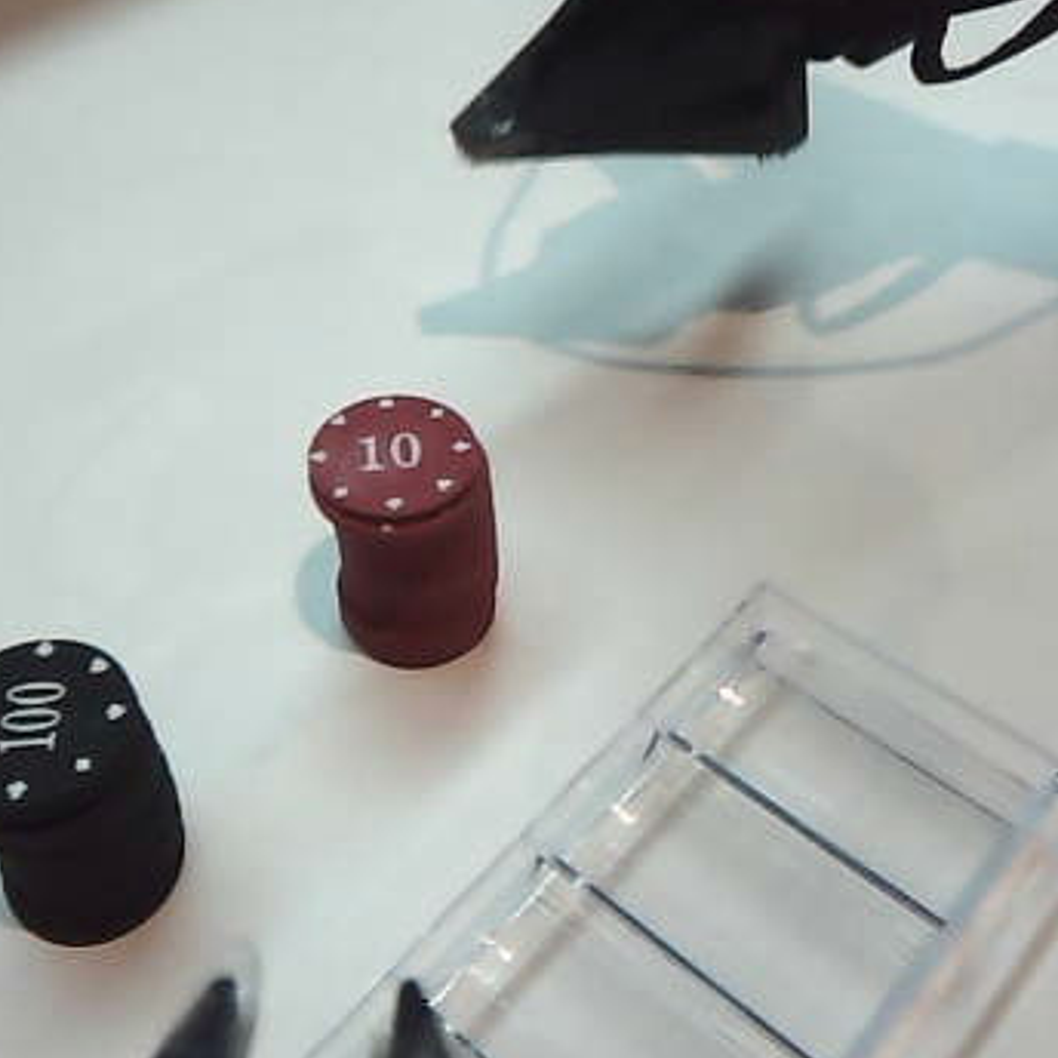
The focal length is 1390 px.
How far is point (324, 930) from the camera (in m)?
0.292
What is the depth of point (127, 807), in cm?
27.0
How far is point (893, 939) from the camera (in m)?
0.286
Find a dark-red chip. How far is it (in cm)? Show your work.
Location: (395, 447)
Edges: (387, 394), (426, 665)
Size in pixels = √((426 − 387)² + (665 − 394)²) = 274 px
Physical size ≈ 6.5 cm
Depth = focal length × physical size / size in pixels = 1390 × 6.5 / 274 = 33.0 cm
